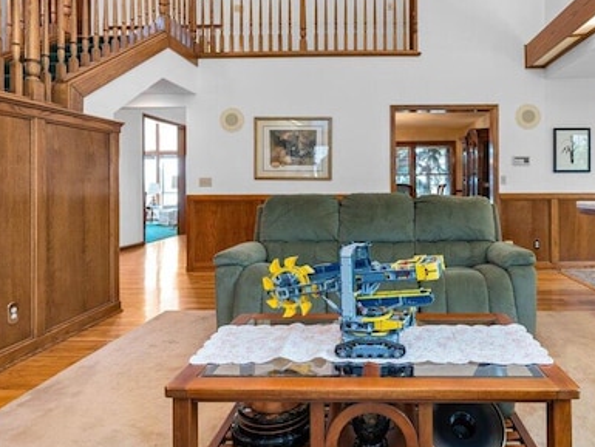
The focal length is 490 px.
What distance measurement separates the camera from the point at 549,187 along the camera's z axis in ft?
18.0

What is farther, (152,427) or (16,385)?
(16,385)

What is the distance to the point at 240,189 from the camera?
6111 mm

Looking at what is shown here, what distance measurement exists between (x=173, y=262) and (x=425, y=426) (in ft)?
19.5

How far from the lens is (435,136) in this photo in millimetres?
10362

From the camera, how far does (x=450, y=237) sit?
3.36m

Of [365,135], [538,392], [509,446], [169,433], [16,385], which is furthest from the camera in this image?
[365,135]

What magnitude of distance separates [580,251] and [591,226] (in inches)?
12.9

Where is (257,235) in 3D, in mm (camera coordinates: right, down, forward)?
(-274, 81, 3647)

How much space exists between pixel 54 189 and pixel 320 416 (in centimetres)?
283

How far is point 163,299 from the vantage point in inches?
187

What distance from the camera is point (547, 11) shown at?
5150 mm

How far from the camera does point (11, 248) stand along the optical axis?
3.15 m

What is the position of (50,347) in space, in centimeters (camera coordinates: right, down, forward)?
(-155, 78, 345)

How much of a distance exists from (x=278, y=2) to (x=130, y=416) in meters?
5.42

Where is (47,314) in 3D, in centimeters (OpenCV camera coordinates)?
(-159, 57, 347)

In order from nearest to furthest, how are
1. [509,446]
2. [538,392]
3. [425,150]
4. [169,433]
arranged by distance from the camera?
[538,392], [509,446], [169,433], [425,150]

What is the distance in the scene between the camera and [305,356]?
155 centimetres

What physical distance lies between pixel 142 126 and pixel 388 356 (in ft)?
25.6

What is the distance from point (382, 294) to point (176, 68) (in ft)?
15.5

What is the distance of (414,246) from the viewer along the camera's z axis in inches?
134

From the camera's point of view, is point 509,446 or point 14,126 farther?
point 14,126

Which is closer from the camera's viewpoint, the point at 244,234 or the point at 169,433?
the point at 169,433
